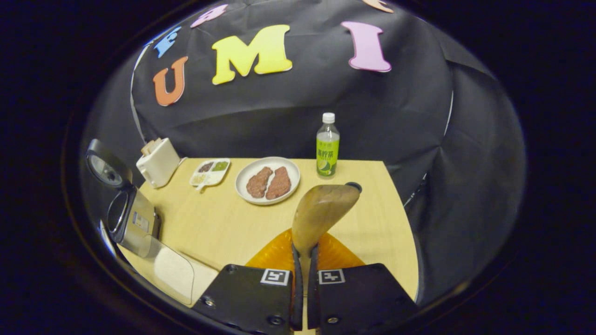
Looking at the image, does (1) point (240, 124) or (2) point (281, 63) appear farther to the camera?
(1) point (240, 124)

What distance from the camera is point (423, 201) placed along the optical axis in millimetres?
679

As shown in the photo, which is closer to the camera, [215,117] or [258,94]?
[258,94]

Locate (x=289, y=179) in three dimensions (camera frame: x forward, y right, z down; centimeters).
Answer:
(45.1, -3.1, 3.1)

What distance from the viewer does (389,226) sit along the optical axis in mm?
301

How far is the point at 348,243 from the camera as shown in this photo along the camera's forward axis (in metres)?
0.286

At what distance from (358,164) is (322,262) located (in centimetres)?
48.3

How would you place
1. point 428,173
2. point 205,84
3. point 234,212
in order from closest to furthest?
1. point 234,212
2. point 205,84
3. point 428,173

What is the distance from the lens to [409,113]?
0.484m

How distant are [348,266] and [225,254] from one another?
33.1cm

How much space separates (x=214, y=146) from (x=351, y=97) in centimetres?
70.4

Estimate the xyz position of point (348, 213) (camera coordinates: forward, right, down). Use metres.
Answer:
(0.353, 0.124, 0.125)

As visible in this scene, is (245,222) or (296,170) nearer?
(245,222)

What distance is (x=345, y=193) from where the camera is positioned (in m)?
0.077

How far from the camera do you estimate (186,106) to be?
1.759ft

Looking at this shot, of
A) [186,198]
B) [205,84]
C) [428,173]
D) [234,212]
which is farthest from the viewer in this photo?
[428,173]

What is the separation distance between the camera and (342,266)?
2.93 inches

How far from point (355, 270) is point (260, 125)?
65.3cm

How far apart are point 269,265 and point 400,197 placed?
39.96 inches

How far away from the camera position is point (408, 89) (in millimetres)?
416

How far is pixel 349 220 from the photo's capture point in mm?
336

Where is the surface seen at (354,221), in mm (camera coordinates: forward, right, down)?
(332, 133, 143)

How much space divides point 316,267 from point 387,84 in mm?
677
